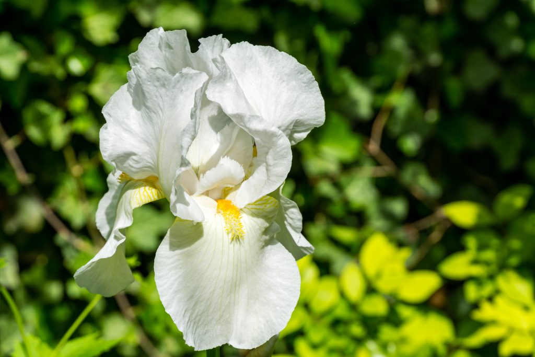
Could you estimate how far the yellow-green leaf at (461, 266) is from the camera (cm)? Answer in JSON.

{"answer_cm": 57.3}

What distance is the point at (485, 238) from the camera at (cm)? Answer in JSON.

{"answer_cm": 57.7}

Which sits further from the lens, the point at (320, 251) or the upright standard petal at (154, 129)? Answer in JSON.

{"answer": "point at (320, 251)"}

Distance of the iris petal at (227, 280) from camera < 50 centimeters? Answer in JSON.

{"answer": true}

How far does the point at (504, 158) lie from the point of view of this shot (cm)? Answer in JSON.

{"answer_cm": 68.4}

